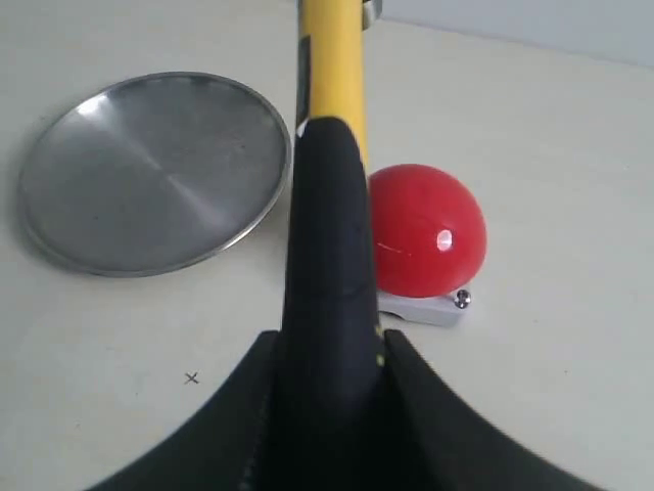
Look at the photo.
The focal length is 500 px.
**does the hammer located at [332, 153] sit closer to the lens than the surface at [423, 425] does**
No

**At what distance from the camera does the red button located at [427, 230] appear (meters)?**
~0.27 meters

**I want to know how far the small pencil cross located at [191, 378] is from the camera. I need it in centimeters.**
~30 centimeters

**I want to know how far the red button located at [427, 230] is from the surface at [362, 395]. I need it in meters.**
~0.19 meters

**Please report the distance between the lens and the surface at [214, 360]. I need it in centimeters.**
~30 centimeters

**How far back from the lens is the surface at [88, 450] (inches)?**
~11 inches

